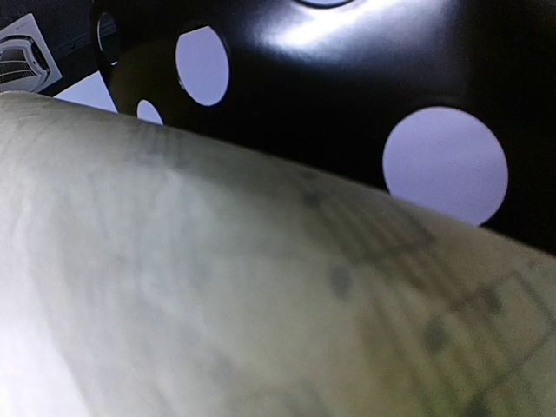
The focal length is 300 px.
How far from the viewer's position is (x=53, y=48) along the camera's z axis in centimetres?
150.6

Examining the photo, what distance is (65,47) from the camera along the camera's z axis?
1624mm
